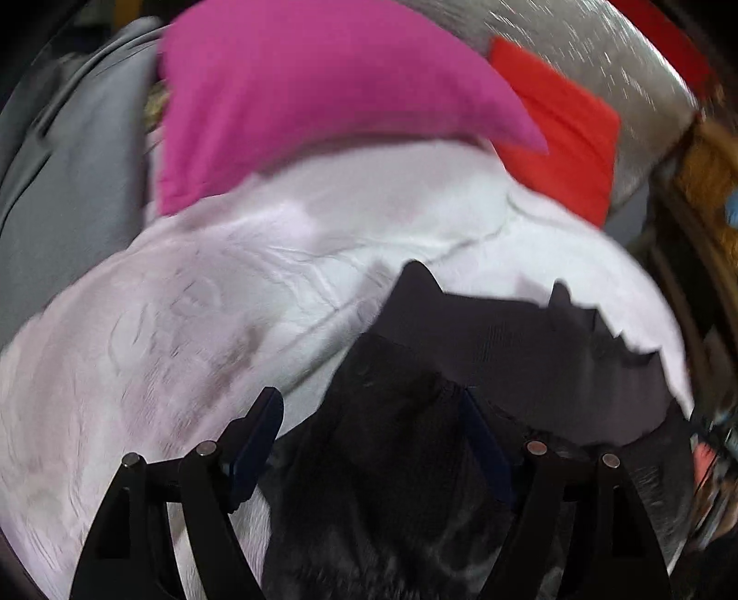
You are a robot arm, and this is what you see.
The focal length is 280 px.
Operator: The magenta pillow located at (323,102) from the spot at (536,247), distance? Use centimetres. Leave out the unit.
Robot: 31.4
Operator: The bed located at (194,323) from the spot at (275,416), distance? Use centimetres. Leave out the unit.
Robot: 10.6
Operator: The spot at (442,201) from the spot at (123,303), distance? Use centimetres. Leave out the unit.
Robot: 29.6
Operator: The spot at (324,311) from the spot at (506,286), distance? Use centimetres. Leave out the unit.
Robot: 18.6
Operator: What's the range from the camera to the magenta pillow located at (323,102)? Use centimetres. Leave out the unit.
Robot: 12.4
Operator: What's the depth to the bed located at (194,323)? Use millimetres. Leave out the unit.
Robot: 160
